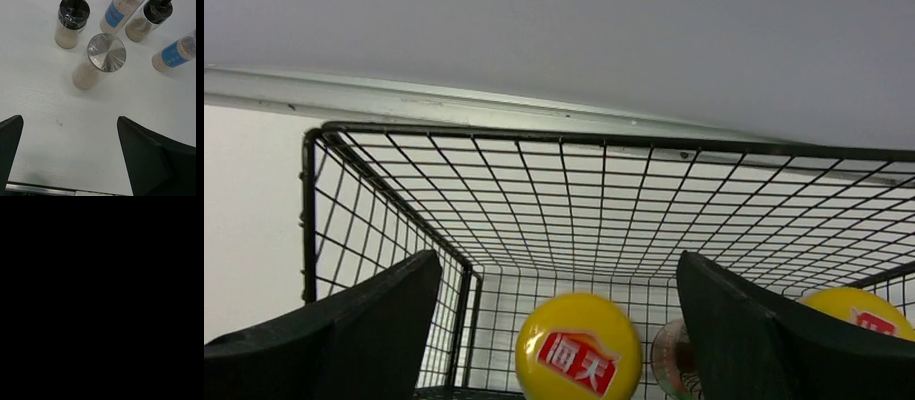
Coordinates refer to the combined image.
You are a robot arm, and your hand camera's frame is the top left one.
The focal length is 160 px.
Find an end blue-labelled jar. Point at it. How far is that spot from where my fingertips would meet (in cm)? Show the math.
Where the fingertips would meet: at (69, 118), depth ≈ 14.9 cm
End blue-labelled jar: at (182, 50), depth ≈ 36.2 cm
Forward = object depth - fingertip depth = 36.2 - 14.9 = 21.3 cm
Right of the fingertips ≈ 25.1 cm
Down from the fingertips ≈ -13.1 cm
Straight-line distance = √(forward² + right² + down²) = √(21.3² + 25.1² + (-13.1)²) = 35.4 cm
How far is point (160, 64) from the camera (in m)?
0.431
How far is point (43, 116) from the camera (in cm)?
36.7
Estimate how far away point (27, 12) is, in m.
0.399
